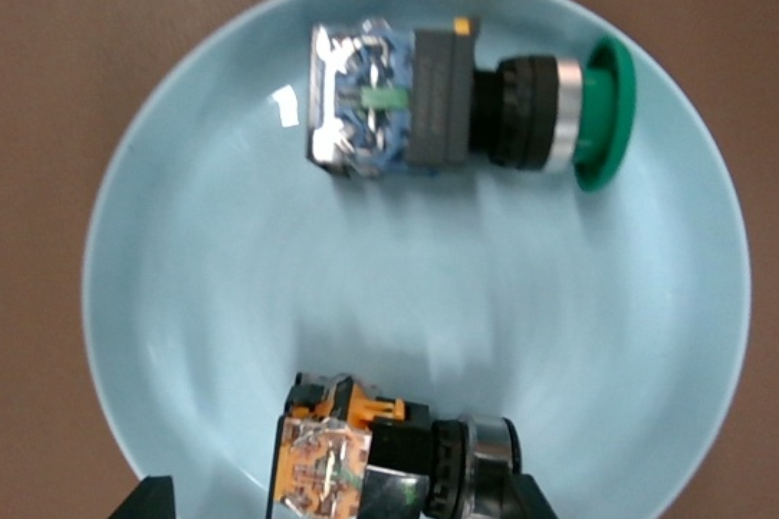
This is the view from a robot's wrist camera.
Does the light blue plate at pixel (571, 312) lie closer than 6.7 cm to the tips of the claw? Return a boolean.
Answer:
false
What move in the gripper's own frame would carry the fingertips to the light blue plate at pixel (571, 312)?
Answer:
right 6.9 cm / up 5.0 cm / forward 0.8 cm
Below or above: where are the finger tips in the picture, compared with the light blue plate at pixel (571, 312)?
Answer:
below
